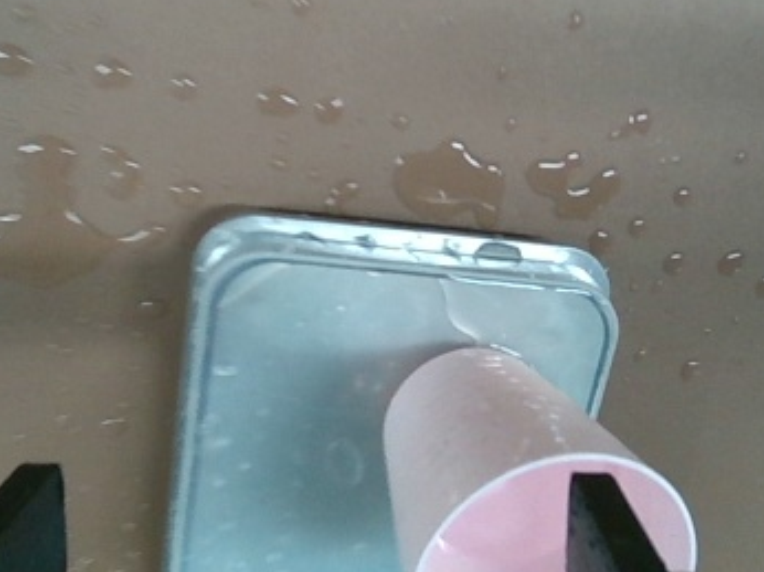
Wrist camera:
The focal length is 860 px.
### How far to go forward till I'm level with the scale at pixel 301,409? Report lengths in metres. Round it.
0.12

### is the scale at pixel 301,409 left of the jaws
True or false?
true

